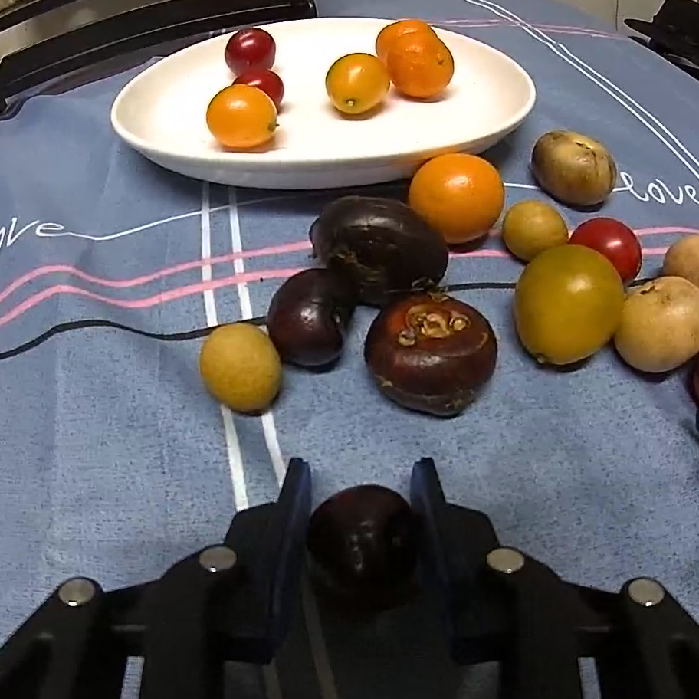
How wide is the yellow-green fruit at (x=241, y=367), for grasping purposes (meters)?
0.025 m
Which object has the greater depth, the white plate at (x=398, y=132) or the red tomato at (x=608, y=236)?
the white plate
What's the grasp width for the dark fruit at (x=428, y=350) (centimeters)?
3.9 cm
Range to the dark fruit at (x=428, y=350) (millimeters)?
137 mm
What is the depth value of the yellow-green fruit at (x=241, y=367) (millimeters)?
136 mm
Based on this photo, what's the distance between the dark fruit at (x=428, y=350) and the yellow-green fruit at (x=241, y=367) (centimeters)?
5.5 cm
